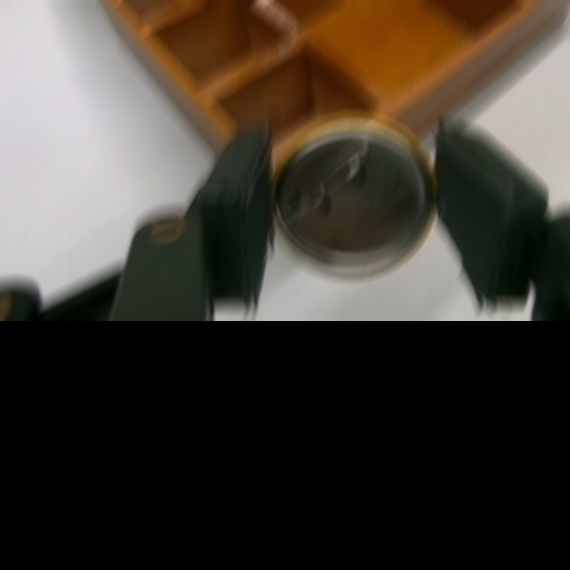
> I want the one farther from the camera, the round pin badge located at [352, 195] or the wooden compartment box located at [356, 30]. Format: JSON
{"result": "wooden compartment box"}
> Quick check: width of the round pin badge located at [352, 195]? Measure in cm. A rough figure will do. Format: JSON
{"result_cm": 4}
